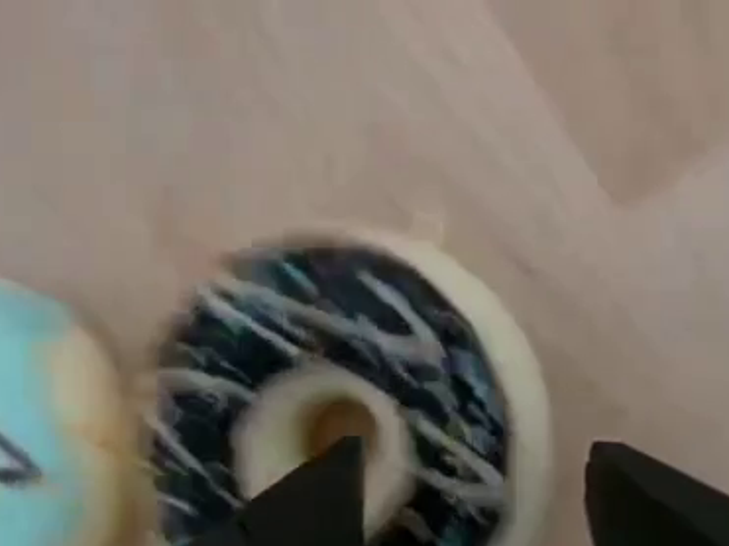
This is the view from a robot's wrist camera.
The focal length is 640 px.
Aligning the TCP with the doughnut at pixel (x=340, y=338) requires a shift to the left.
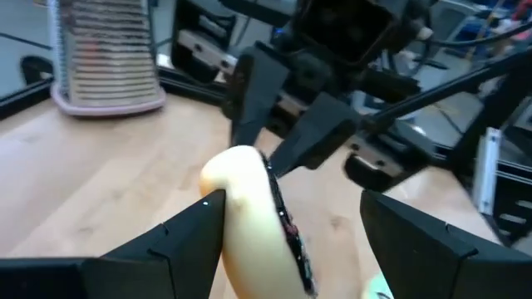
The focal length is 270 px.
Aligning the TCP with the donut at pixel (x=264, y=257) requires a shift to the left.
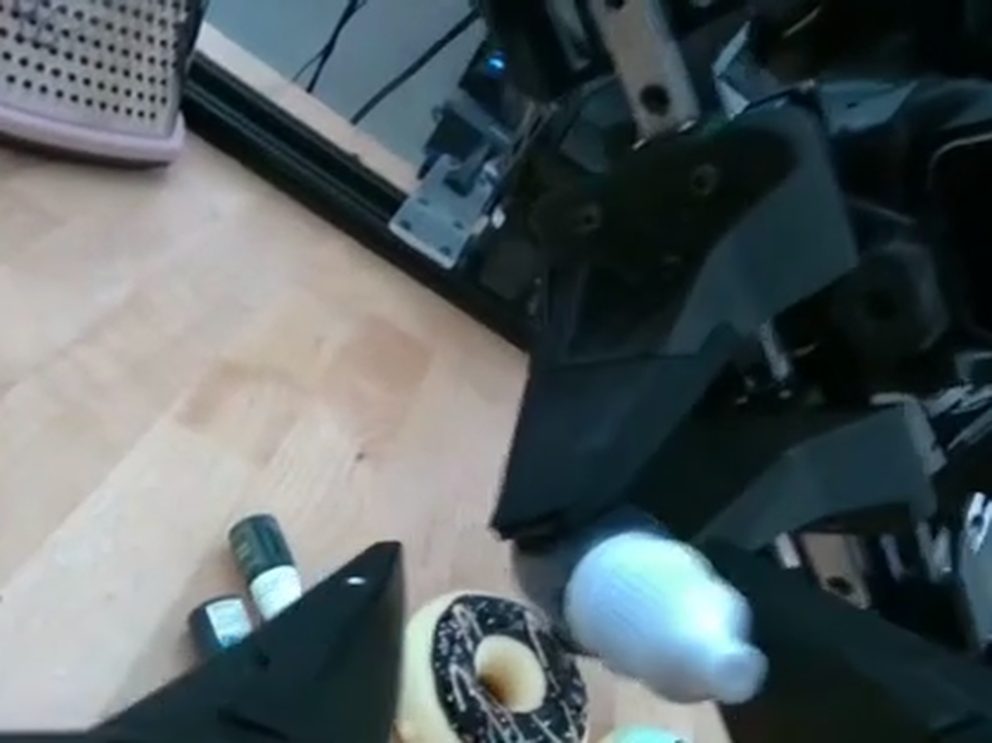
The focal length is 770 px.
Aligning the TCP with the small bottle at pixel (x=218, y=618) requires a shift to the left.
